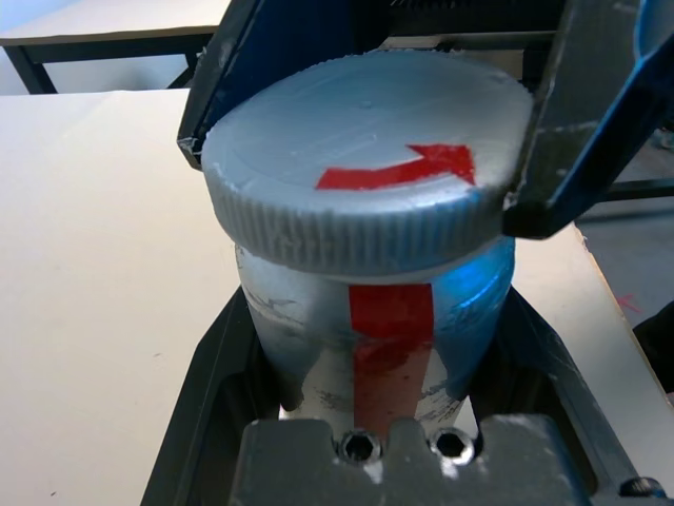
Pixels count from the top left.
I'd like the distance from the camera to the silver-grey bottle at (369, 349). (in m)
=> ~0.07 m
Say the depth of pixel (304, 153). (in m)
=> ~0.07 m
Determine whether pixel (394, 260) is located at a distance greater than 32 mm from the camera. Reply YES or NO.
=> YES
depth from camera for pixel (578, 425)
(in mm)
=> ~68 mm
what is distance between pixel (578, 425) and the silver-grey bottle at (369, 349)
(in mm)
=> ~37 mm
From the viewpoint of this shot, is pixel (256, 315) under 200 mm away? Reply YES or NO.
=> YES
